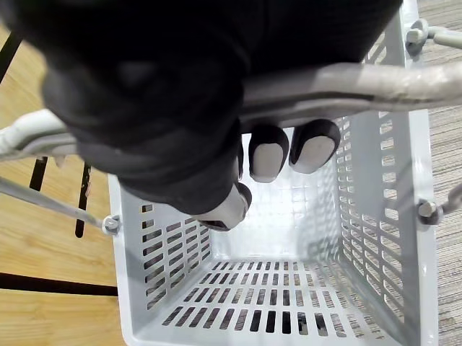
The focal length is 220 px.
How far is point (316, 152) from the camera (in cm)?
9.6
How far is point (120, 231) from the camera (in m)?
0.232
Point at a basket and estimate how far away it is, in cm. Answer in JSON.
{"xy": [328, 263], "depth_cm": 33.8}
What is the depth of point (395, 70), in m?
0.063
